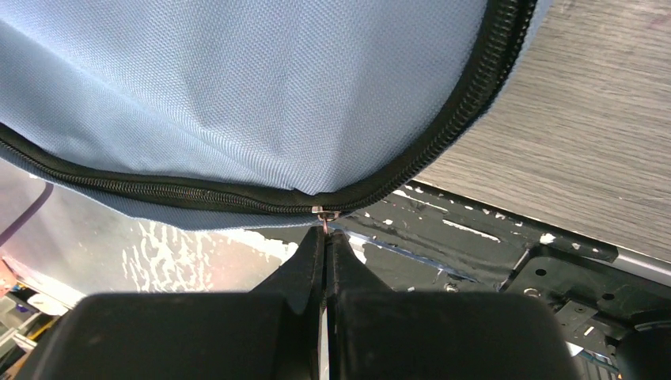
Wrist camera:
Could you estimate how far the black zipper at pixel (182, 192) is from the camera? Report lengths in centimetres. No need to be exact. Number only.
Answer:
16
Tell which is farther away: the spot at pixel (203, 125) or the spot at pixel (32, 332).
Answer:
spot at pixel (32, 332)
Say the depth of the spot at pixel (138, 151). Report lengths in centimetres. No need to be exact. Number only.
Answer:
17
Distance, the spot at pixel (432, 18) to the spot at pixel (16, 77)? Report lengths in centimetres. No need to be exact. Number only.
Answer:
19
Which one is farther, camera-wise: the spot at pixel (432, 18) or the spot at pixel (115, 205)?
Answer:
spot at pixel (115, 205)
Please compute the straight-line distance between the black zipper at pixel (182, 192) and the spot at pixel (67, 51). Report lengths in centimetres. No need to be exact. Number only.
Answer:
7
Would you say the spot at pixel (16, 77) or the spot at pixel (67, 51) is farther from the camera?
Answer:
spot at pixel (16, 77)
